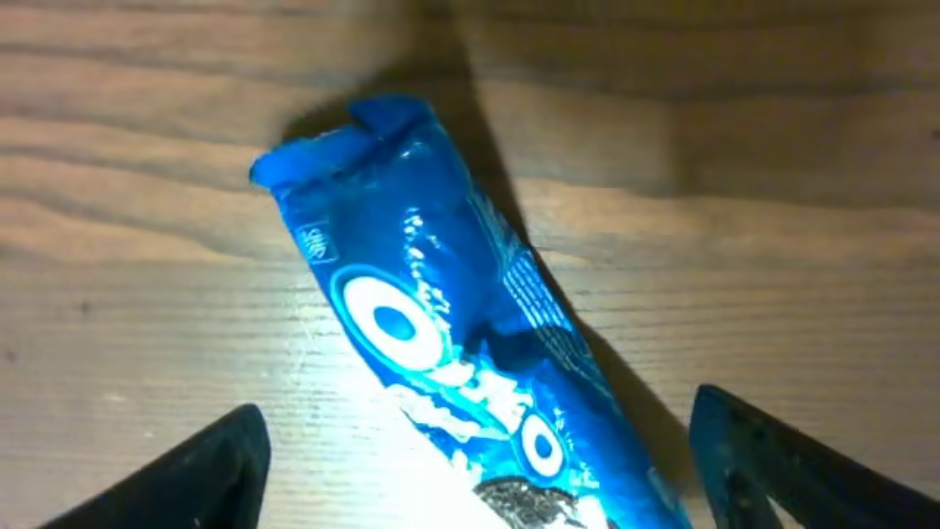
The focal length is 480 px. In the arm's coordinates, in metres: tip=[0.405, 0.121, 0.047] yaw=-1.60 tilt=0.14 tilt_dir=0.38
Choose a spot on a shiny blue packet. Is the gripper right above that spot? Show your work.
Shiny blue packet: pixel (467, 340)
Spot straight below the gripper: (470, 380)
Gap right in the image ≈ -0.001 m
Gap up in the image ≈ 0.011 m
Image right, in the arm's axes = (cos(yaw), sin(yaw)) = (cos(-1.60), sin(-1.60)) = (-0.029, -1.000)
Image up, in the arm's axes = (-sin(yaw), cos(yaw)) = (1.000, -0.029)
Move = gap right × image right + gap up × image up = -0.001 × (-0.029, -1.000) + 0.011 × (1.000, -0.029) = (0.011, 0.001) m
Target = tip + move = (0.405, 0.121) + (0.011, 0.001) = (0.416, 0.122) m
Length of the move = √(0.011² + 0.001²) = 0.011 m
Lined up (within 0.02 m)? 0.011 < 0.02, so yes
